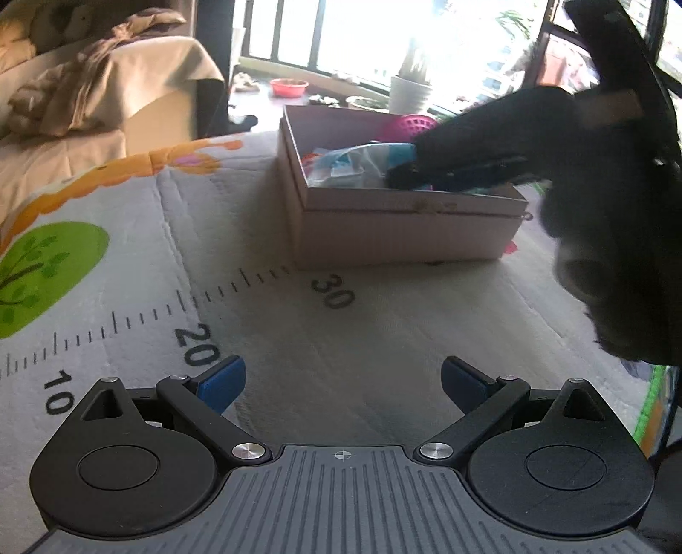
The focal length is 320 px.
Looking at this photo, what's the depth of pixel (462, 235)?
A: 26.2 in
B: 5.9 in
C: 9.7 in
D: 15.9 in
C

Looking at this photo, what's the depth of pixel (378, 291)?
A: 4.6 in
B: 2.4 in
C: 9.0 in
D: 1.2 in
C

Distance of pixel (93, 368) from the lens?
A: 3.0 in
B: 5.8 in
B

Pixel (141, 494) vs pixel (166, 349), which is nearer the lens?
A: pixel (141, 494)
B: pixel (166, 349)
A

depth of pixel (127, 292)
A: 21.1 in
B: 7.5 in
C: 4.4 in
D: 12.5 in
B

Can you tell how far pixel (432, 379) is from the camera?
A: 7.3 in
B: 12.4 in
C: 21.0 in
A

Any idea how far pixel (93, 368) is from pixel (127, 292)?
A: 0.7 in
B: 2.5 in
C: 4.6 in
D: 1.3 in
B

